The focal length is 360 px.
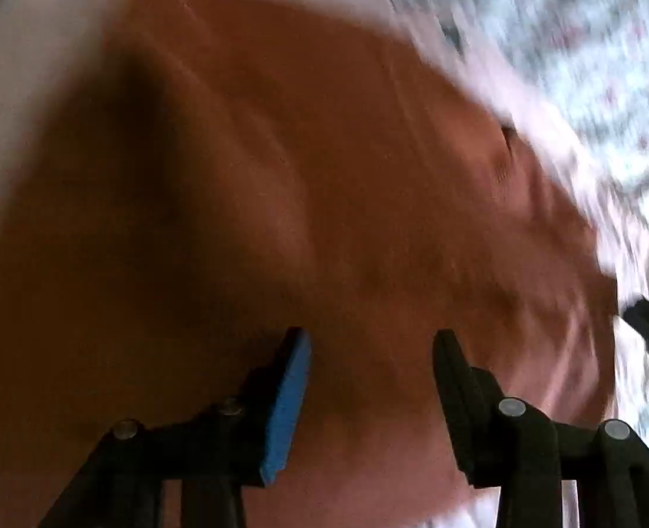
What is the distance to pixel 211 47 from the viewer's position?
0.510 ft

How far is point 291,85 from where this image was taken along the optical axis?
7.02 inches

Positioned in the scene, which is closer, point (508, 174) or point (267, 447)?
point (267, 447)

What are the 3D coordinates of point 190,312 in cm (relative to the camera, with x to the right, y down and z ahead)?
(-5.1, 1.8, 13.1)

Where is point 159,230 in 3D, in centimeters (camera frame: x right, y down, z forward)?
(-6.4, -1.2, 13.0)

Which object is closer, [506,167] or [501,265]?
[501,265]

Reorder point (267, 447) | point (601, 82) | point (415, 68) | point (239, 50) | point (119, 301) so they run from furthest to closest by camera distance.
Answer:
point (601, 82) > point (415, 68) > point (239, 50) > point (119, 301) > point (267, 447)

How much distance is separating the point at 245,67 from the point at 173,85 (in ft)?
0.145

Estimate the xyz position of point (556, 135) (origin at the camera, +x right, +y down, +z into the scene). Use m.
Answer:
(0.305, -0.171, 0.391)

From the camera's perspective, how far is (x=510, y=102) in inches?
13.02

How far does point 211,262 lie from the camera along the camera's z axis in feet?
0.450

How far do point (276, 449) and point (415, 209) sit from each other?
0.545 ft

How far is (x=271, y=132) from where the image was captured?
166mm

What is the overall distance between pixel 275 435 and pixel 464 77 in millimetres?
322

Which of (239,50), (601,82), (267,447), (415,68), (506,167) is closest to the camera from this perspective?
(267,447)

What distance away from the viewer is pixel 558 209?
326mm

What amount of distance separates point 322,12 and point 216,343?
0.202m

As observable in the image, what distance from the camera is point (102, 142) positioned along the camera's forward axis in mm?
123

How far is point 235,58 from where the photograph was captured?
16.2 centimetres

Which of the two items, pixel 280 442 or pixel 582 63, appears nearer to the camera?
pixel 280 442

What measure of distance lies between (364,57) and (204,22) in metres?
0.104

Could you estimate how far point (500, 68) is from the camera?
1.063 feet

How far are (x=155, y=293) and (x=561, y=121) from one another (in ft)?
1.723
